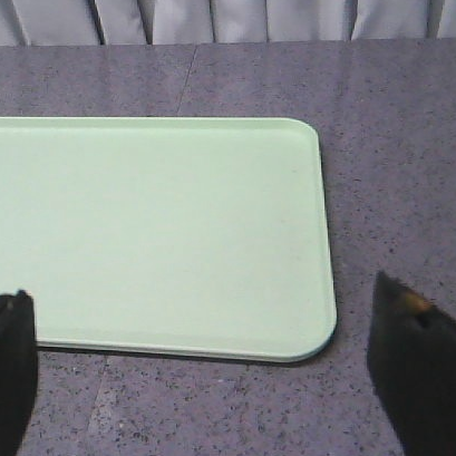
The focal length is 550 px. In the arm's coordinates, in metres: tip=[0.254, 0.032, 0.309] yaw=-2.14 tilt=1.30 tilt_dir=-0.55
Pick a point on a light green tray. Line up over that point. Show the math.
Light green tray: pixel (153, 235)
Where the gripper would land: below the image
Error right in the image ~ -0.053 m
Error up in the image ~ 0.244 m
Image right, in the arm's axes = (cos(yaw), sin(yaw)) = (cos(-2.14), sin(-2.14)) = (-0.539, -0.842)
Image up, in the arm's axes = (-sin(yaw), cos(yaw)) = (0.842, -0.539)
Move = error right * image right + error up * image up = -0.053 * (-0.539, -0.842) + 0.244 * (0.842, -0.539) = (0.234, -0.087) m
Target = tip + move = (0.254, 0.032) + (0.234, -0.087) = (0.488, -0.055) m
Length of the move = sqrt(0.234**2 + (-0.087)**2) = 0.250 m
Lined up already (within 0.02 m)? 0.250 >= 0.02, so no
